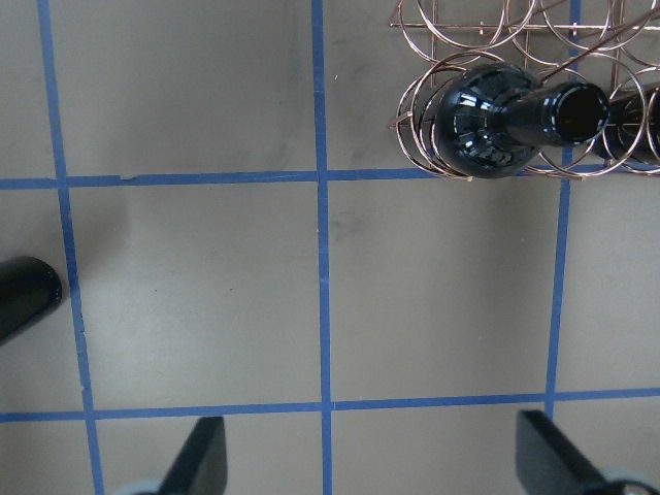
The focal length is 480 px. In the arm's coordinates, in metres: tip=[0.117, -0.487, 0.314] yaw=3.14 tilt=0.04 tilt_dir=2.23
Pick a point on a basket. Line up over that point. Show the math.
Basket: pixel (463, 31)
Spot straight below the gripper: (336, 266)
Gap right in the picture: about 0.119 m
Gap up in the picture: about 0.216 m
Picture right, in the arm's axes = (cos(yaw), sin(yaw)) = (cos(3.14), sin(3.14)) = (-1.000, 0.002)
Picture up, in the arm's axes = (-sin(yaw), cos(yaw)) = (-0.002, -1.000)
Move = gap right * picture right + gap up * picture up = 0.119 * (-1.000, 0.002) + 0.216 * (-0.002, -1.000) = (-0.119, -0.216) m
New position = tip + move = (0.117, -0.487) + (-0.119, -0.216) = (-0.002, -0.703) m
Length of the move = sqrt((-0.119)^2 + (-0.216)^2) = 0.247 m
Lined up before the move (within 0.02 m)? 0.247 >= 0.02, so no
